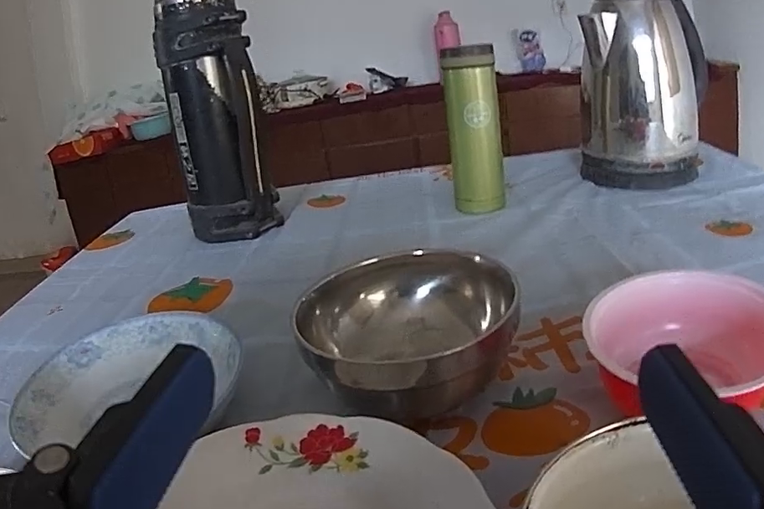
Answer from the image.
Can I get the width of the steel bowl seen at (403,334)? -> 10.9 centimeters
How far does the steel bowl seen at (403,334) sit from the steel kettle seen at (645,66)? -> 44.6 centimeters
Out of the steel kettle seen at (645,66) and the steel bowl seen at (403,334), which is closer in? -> the steel bowl
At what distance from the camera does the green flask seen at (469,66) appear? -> 53.4 centimeters
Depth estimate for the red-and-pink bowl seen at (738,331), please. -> 24.2 centimeters
